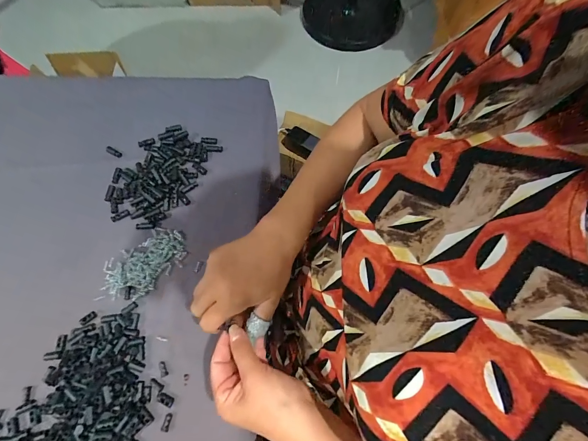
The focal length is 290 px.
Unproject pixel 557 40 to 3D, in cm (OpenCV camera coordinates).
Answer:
(15.8, -10.7, 17.5)

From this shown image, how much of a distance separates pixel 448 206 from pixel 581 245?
0.253 feet

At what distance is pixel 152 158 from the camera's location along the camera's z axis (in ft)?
1.512

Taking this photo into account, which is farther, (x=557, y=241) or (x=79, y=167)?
(x=79, y=167)

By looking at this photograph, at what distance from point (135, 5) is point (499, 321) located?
232.7 centimetres

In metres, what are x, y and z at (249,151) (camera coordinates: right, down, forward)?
(-0.086, -0.134, 0.566)

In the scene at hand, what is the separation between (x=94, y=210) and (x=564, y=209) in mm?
580

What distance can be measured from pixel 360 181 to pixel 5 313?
0.569m

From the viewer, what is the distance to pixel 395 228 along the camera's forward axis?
0.771 feet

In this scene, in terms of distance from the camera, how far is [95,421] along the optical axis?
31.7 centimetres

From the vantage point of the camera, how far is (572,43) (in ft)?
0.555

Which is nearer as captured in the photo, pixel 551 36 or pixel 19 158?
pixel 551 36

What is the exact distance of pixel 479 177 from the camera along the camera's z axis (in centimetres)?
20.0

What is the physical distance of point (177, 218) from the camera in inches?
16.80

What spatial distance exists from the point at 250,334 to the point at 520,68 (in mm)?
318

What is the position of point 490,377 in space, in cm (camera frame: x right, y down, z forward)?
(11.5, 9.2, 17.3)

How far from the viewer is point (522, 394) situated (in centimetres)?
15.9

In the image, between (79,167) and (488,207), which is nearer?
(488,207)

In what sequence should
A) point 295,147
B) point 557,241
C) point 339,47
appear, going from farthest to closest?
point 339,47 > point 295,147 > point 557,241

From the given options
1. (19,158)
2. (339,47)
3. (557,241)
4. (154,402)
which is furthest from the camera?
(339,47)

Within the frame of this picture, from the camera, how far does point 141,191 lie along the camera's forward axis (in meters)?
0.431

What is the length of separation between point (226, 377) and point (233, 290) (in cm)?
8.7

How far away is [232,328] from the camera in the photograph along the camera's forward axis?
310mm
